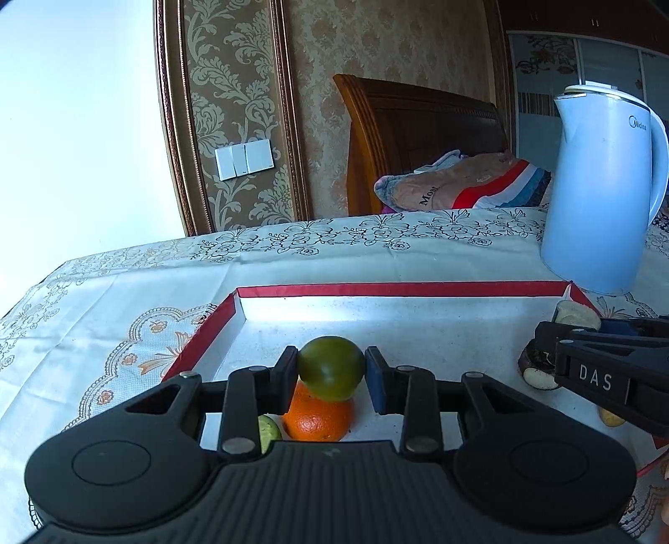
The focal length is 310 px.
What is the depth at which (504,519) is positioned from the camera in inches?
1.38

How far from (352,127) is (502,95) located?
7.033 ft

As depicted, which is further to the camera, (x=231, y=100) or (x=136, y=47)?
(x=231, y=100)

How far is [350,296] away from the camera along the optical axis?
265mm

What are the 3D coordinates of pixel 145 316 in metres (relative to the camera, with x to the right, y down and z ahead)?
(-0.211, 0.043, 0.310)

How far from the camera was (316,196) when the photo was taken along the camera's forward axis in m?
1.097

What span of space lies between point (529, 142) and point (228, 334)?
3.691 m

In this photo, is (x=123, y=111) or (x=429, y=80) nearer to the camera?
(x=123, y=111)

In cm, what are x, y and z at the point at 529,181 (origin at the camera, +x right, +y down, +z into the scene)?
(102.5, -50.4, 133.0)

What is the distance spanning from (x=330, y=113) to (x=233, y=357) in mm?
1034

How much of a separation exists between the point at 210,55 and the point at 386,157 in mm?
704

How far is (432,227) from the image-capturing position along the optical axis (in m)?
0.464

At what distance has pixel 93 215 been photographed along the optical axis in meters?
0.620

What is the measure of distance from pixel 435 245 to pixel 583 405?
28.2 cm

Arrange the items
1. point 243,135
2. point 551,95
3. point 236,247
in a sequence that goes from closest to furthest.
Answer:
point 236,247
point 243,135
point 551,95

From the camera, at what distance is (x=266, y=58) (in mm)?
745

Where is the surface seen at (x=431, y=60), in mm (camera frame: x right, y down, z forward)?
(561, -1215, 1369)

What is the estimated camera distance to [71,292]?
0.386 m

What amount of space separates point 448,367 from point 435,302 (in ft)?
0.205

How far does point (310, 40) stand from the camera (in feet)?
2.844

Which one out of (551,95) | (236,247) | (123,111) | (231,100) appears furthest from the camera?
(551,95)

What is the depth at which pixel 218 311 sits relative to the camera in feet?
0.817

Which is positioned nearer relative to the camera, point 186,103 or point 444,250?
point 444,250
